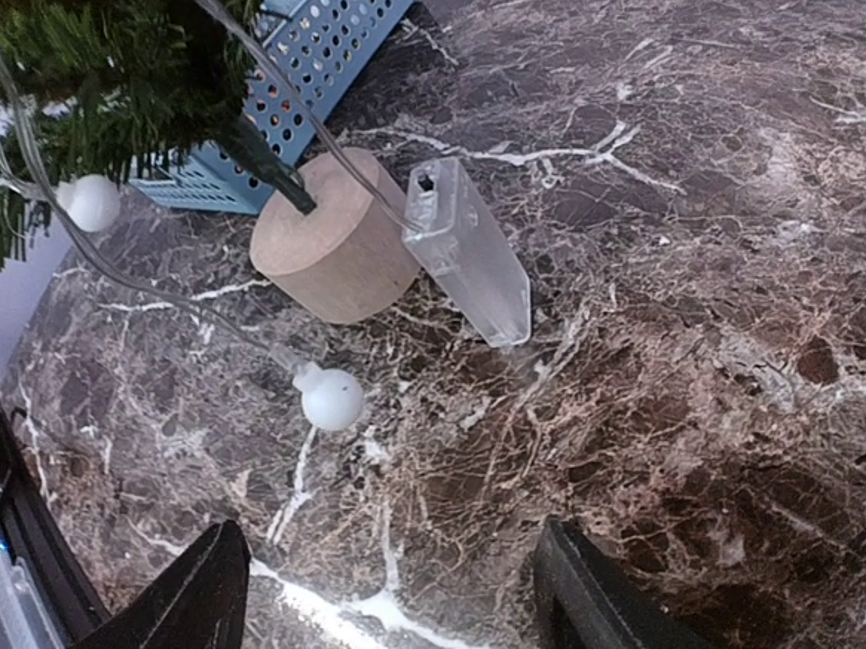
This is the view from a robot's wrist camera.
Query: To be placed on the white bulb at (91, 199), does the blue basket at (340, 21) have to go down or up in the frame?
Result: down
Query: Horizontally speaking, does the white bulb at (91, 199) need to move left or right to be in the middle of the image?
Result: right
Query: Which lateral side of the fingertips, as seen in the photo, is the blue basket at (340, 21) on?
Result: left
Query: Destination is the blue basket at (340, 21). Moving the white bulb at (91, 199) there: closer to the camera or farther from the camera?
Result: farther
